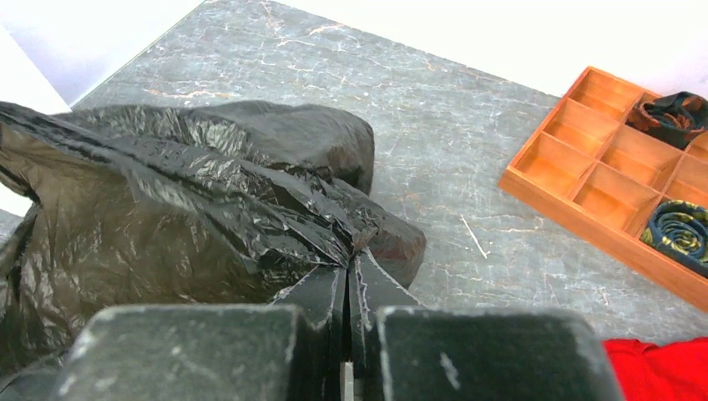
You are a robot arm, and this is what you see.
1. ok so point <309, 282> and point <386, 112>, which one is further away from the camera in this shot
Point <386, 112>
2. Depth of point <296, 74> from the viewer?
66.5 cm
3. Is the gap between the camera and point <199, 95> smaller than 30 cm?
No
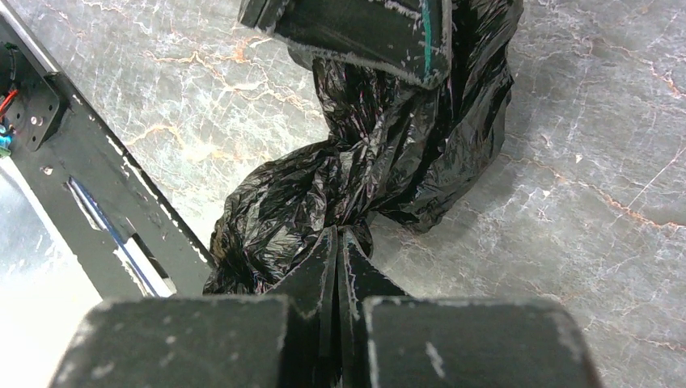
4. ok so point <170, 191> and point <618, 284>, which one is further away from the camera in this shot
Point <170, 191>
5. Depth of point <633, 351> from the viewer?
17.4 cm
6. Is the gap between the camera and point <565, 265> smaller than 8 cm?
No
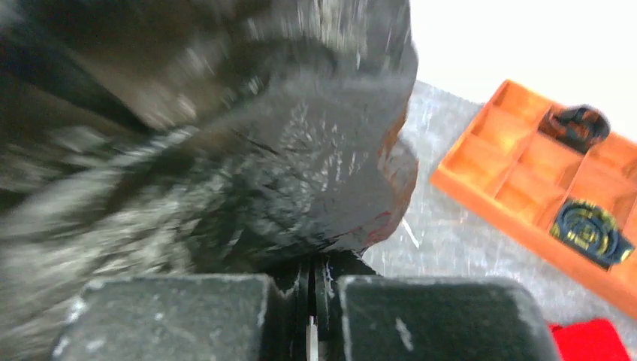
7. ok so point <594, 82> and point <569, 344>, which one is further away from the camera in this shot
Point <594, 82>
8. Depth of point <553, 203> from the viewer?
48.5 cm
9. Is the gap between the camera and point <622, 220> smaller than 100 cm?
Yes
